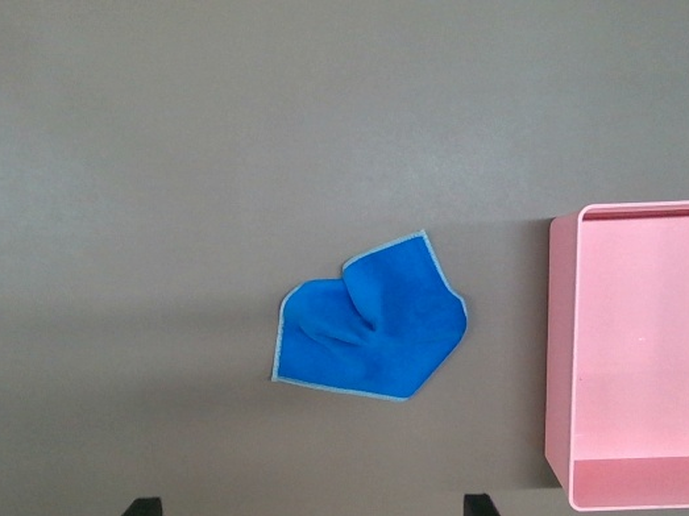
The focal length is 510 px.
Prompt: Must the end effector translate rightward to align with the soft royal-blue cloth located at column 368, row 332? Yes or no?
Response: yes

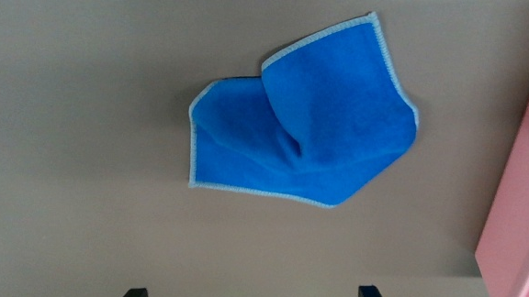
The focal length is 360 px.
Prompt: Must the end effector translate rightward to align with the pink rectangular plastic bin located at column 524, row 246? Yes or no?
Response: yes

